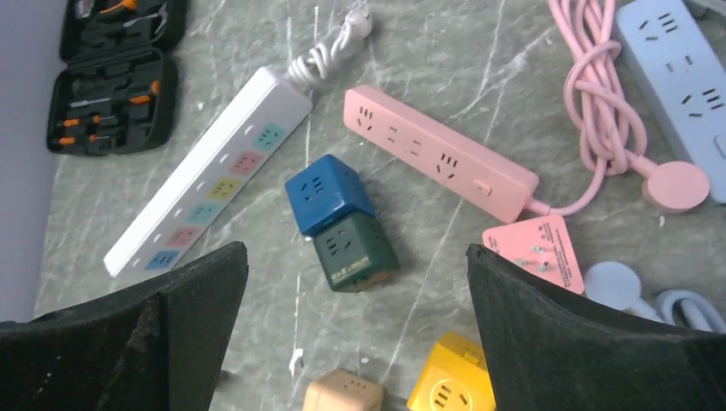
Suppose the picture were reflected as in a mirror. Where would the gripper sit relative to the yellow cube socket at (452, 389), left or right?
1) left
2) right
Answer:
2)
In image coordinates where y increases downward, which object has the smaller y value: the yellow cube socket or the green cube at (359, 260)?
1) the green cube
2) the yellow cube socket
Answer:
1)
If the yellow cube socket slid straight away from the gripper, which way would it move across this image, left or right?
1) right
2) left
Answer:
1)
